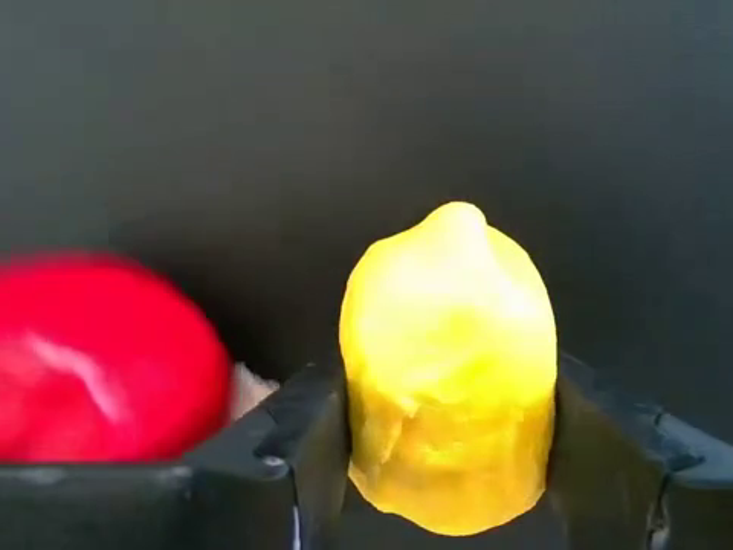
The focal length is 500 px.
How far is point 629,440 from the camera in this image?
6.2 cm

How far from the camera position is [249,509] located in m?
0.05

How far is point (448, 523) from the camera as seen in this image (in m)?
0.09

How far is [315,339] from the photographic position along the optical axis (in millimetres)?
140

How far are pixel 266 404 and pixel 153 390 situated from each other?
0.088ft

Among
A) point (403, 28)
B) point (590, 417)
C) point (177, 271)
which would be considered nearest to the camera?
point (590, 417)

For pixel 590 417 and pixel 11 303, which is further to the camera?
pixel 11 303

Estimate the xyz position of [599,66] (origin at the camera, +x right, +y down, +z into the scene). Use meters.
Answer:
(0.054, -0.048, 0.112)

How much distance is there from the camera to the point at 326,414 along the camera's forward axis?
0.246ft

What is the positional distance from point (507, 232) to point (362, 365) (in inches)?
2.39

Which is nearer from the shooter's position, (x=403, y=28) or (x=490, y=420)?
(x=490, y=420)

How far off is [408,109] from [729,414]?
0.12 meters

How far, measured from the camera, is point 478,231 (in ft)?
0.28

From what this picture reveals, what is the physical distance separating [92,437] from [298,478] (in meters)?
0.04

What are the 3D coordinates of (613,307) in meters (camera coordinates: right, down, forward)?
(0.066, 0.009, 0.131)

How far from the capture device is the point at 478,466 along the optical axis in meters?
0.08

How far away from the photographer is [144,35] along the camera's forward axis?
118 millimetres

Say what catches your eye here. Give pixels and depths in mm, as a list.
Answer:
- yellow lemon [449, 367]: 80 mm
